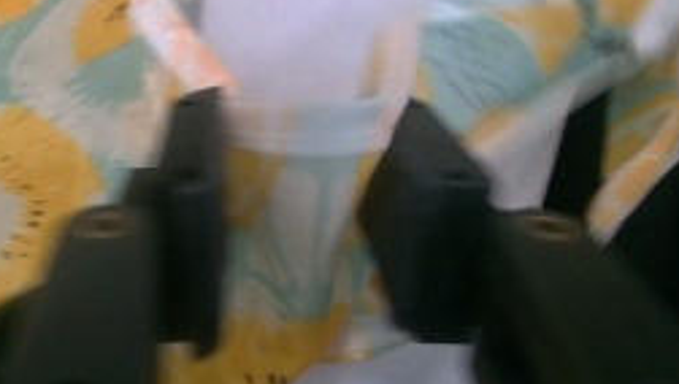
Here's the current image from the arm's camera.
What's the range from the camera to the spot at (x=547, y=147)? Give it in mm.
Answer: 129 millimeters
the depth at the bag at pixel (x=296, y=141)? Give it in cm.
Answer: 10.3 centimeters
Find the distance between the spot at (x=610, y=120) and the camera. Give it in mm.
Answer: 134 millimeters
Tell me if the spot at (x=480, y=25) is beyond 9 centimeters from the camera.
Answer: yes
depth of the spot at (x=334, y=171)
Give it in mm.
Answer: 102 millimeters
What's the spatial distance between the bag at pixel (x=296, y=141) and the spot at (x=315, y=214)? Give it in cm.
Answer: 1.3 centimeters
